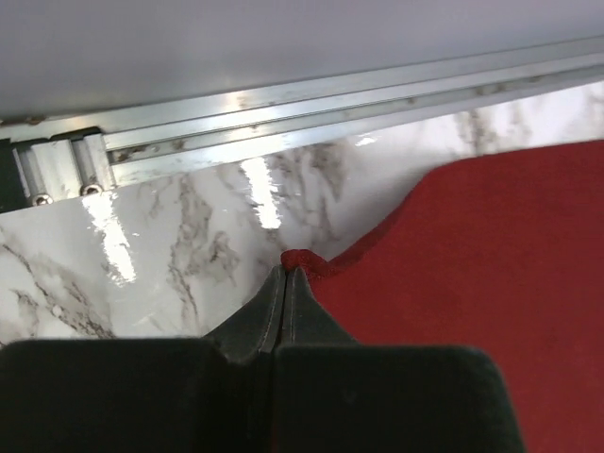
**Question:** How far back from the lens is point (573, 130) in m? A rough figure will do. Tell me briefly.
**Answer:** Around 0.30 m.

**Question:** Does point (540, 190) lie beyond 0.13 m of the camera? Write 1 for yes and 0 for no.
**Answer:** 1

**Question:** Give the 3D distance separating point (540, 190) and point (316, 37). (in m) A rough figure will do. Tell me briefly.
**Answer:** Estimated: 0.20 m.

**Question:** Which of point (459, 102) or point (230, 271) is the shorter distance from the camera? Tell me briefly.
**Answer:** Point (230, 271), I think.

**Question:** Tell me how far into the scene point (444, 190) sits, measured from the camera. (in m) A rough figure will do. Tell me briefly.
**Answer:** It's roughly 0.27 m from the lens.

